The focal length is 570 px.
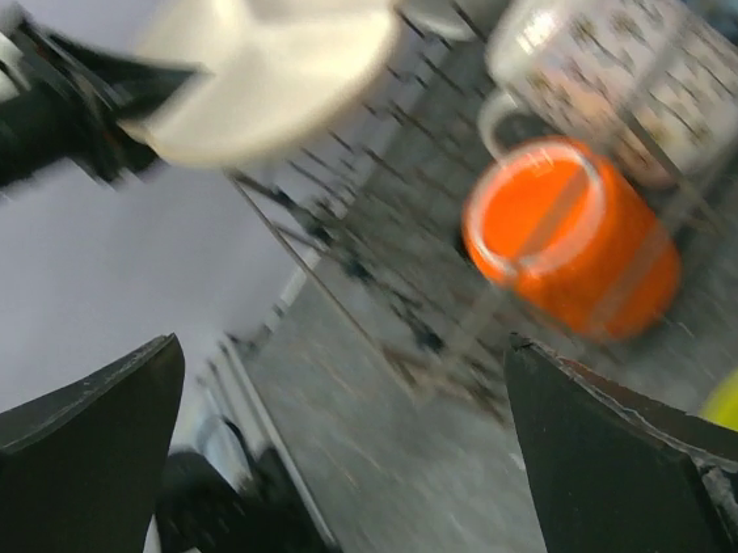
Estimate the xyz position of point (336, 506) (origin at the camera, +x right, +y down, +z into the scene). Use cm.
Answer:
(-2.9, 20.2, 49.4)

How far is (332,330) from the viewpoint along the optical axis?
60.0 centimetres

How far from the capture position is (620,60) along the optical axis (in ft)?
0.947

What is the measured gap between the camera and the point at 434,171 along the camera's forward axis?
582 millimetres

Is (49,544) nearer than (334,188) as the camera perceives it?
Yes

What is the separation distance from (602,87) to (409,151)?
0.343 meters

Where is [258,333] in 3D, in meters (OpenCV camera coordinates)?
(-0.154, 0.079, 0.781)

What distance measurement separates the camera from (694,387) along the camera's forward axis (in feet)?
1.073

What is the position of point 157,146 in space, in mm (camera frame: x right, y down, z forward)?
(-130, -80, 342)

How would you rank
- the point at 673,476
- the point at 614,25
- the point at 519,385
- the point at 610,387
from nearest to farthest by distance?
the point at 673,476, the point at 610,387, the point at 519,385, the point at 614,25

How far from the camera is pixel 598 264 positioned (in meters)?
0.273

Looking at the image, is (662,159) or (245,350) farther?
(245,350)

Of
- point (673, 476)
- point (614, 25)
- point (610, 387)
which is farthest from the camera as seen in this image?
point (614, 25)

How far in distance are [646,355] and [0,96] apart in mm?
429

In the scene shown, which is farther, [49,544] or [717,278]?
[717,278]

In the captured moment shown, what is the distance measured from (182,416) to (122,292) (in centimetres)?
19.8

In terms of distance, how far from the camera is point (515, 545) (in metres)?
0.364

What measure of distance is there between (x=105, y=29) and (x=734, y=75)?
54.7 centimetres

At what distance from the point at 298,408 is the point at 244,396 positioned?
0.371ft

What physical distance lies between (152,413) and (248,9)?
323 millimetres

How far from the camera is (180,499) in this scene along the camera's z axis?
426mm

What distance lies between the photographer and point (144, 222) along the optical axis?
660mm

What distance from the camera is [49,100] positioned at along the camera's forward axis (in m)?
0.343
